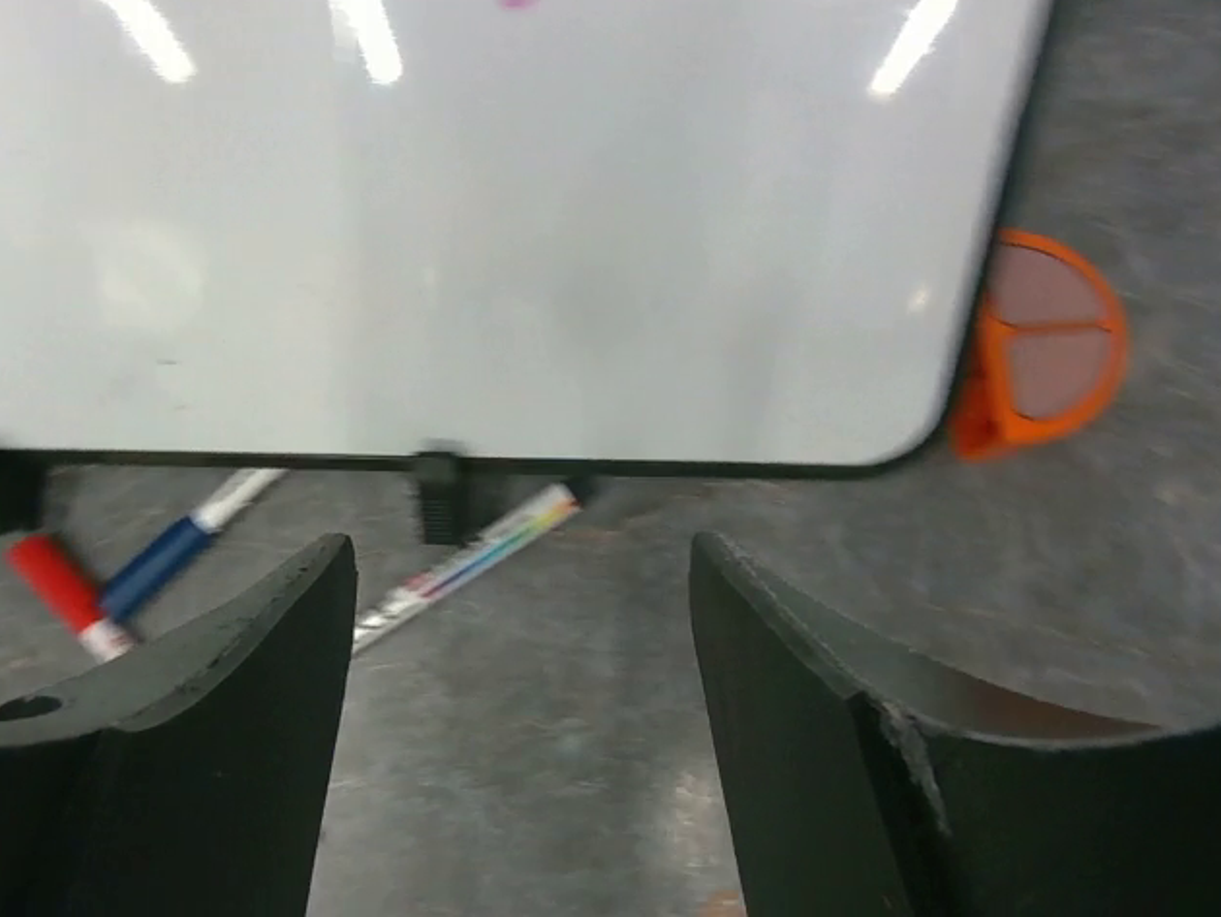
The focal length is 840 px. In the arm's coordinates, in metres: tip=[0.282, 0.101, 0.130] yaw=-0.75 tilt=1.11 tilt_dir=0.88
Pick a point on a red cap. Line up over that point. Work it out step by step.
Red cap: pixel (66, 588)
Where the gripper would land: (570, 592)
Offset right in the image: about -0.164 m
Offset up in the image: about 0.002 m
Image right, in the arm's axes = (cos(yaw), sin(yaw)) = (cos(-0.75), sin(-0.75)) = (0.732, -0.682)
Image up, in the arm's axes = (-sin(yaw), cos(yaw)) = (0.682, 0.732)
Move = offset right * image right + offset up * image up = -0.164 * (0.732, -0.682) + 0.002 * (0.682, 0.732) = (-0.119, 0.113) m
Target = tip + move = (0.282, 0.101) + (-0.119, 0.113) = (0.163, 0.214) m
Distance to move = sqrt((-0.119)^2 + 0.113^2) = 0.164 m
Lined up before moving (within 0.02 m)? 0.164 >= 0.02, so no
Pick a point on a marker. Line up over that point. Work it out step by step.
Marker: pixel (551, 508)
Where the gripper would land: (570, 592)
Offset right in the image: about -0.005 m
Offset up in the image: about 0.025 m
Image right, in the arm's axes = (cos(yaw), sin(yaw)) = (cos(-0.75), sin(-0.75)) = (0.732, -0.682)
Image up, in the arm's axes = (-sin(yaw), cos(yaw)) = (0.682, 0.732)
Move = offset right * image right + offset up * image up = -0.005 * (0.732, -0.682) + 0.025 * (0.682, 0.732) = (0.013, 0.022) m
Target = tip + move = (0.282, 0.101) + (0.013, 0.022) = (0.295, 0.123) m
Distance to move = sqrt(0.013^2 + 0.022^2) = 0.026 m
Lined up before moving (within 0.02 m)? 0.026 >= 0.02, so no
